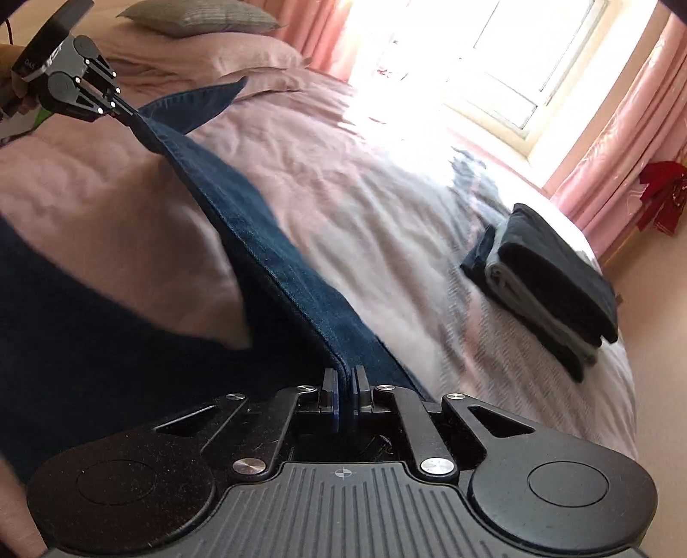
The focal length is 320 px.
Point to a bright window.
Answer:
(514, 56)

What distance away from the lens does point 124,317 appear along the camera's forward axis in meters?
0.270

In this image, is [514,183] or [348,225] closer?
[348,225]

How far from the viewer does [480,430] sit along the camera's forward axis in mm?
69

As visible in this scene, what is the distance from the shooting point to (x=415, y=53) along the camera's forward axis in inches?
69.89

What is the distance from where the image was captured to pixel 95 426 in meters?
0.203

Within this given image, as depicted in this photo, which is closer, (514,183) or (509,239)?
(509,239)

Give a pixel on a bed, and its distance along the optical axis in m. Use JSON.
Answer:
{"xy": [386, 206], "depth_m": 0.588}

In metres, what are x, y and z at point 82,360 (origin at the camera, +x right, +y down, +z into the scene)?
(-0.246, 0.060, 0.228)

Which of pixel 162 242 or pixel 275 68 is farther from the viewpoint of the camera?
pixel 275 68

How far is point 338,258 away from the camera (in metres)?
0.453

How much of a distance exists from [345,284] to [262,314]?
0.127 meters

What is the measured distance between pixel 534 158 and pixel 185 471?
2.643m

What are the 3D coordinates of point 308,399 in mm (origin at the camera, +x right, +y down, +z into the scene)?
(-10, 33, 100)

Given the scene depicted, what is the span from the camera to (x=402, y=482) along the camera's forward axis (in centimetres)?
5.4

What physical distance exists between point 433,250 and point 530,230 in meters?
0.227

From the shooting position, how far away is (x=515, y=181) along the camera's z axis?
1.003 meters

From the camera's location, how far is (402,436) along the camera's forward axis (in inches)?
2.90

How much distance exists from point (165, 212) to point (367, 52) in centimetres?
155.0
